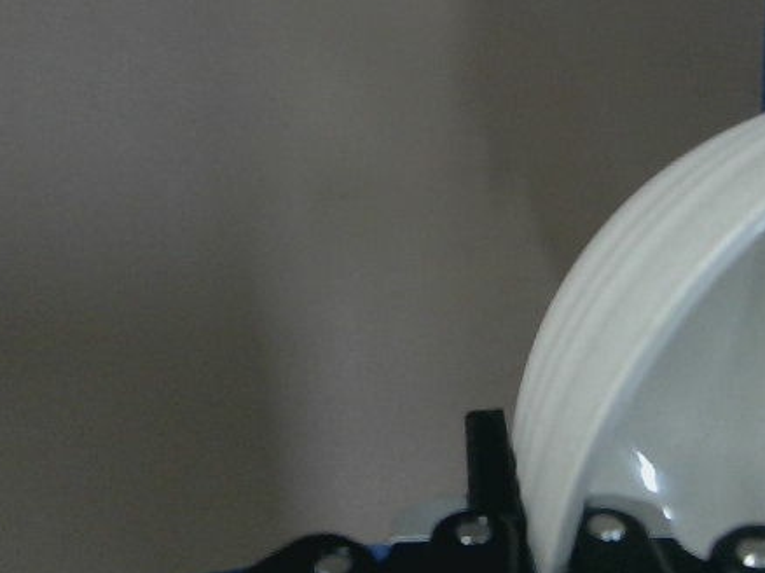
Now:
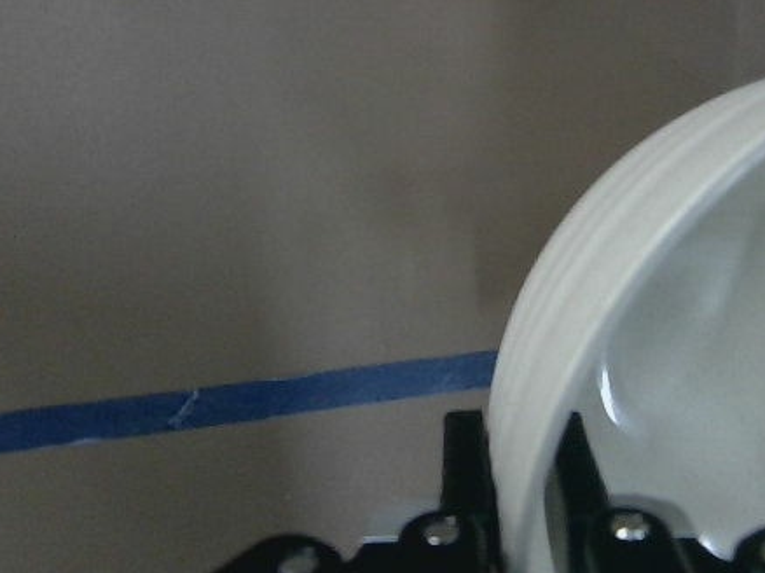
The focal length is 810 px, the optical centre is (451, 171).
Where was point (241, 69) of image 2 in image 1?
[418, 319]
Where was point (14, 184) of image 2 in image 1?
[252, 415]
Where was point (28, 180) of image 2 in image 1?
[262, 411]
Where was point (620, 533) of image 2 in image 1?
on the gripper
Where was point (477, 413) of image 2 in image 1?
on the gripper
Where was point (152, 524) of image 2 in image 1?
out of view
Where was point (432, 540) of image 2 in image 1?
on the gripper
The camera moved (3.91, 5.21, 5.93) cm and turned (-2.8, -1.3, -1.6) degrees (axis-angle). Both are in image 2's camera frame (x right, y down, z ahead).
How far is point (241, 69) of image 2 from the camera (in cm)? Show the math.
Match in image 1: (418, 319)
Lens distortion: small
Without the rotation = (418, 319) rotated by (2.8, 1.3, 1.6) degrees = (433, 278)
Disparity in y = 278 − 69 = 209 px
Pixels from centre = 278 − 171 = 107 px
Depth = (focal length × move down − pixels from centre × move ahead) / disparity = (810 × 5.21 − 107 × 5.93) / 209 = (4220.1 − 634.51) / 209 = 3585.59 / 209 = 17.2 cm
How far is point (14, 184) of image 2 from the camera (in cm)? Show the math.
Match in image 1: (252, 415)
Lens distortion: small
Without the rotation = (252, 415) rotated by (2.8, 1.3, 1.6) degrees = (268, 366)
Disparity in x = 268 − 14 = 254 px
Pixels from centre = 268 − 451 = -183 px
Depth = (focal length × move right − pixels from centre × move ahead) / disparity = (810 × 3.91 − (-183) × 5.93) / 254 = (3167.1 − (-1085.19)) / 254 = 4252.29 / 254 = 16.7 cm
